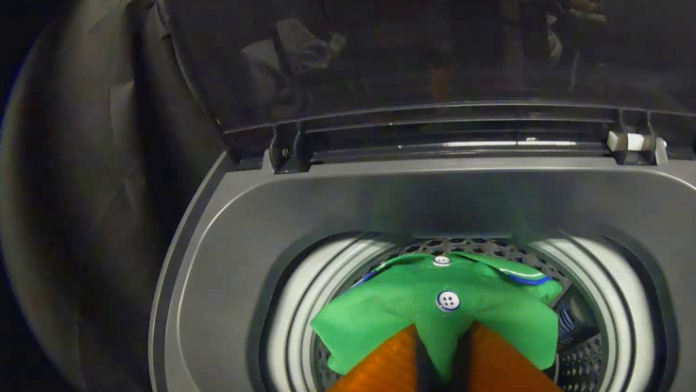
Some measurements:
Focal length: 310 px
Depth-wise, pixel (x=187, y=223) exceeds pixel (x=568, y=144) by 3.8 cm.
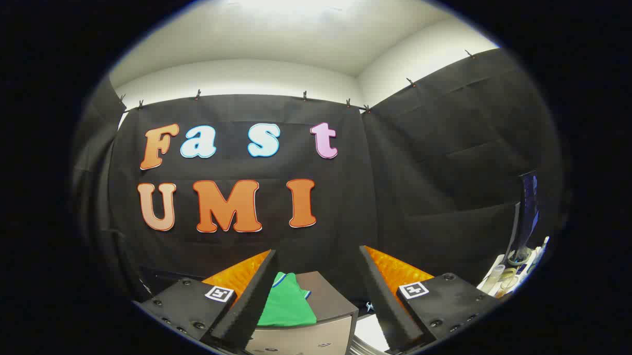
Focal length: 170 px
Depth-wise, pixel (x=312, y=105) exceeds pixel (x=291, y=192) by 34.3 cm.
